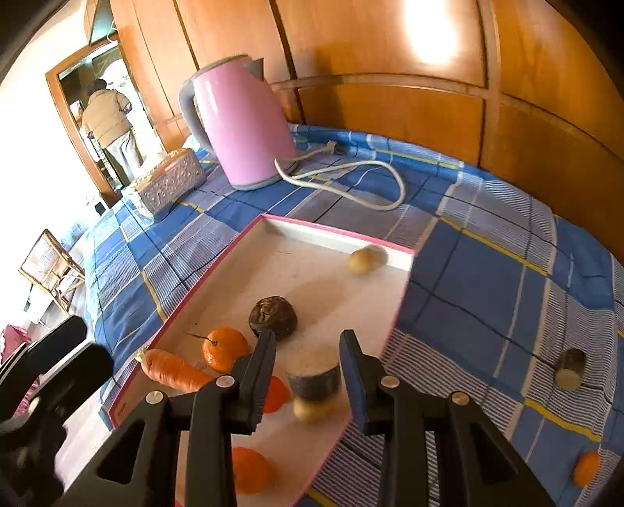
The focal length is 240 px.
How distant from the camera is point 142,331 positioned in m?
0.24

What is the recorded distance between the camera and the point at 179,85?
60.7 cm

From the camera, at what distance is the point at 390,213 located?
0.29 meters

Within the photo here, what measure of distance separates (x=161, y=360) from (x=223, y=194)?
1.127ft

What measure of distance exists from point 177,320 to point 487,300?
318 mm

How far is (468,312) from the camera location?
7.45 inches

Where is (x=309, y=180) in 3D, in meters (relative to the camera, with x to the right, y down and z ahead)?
(0.005, -0.152, 0.381)

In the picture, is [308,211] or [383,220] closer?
[383,220]

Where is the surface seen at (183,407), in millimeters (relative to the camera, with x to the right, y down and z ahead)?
(-42, 47, 65)

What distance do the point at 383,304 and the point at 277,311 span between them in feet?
0.31

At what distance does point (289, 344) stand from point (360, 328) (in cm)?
6.4

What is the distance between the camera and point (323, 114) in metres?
0.42

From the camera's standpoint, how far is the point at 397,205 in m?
0.29

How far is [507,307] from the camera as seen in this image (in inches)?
7.06

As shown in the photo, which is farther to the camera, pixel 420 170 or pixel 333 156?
pixel 333 156

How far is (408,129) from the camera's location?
1.110ft

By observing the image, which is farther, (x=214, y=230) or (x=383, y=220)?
(x=214, y=230)
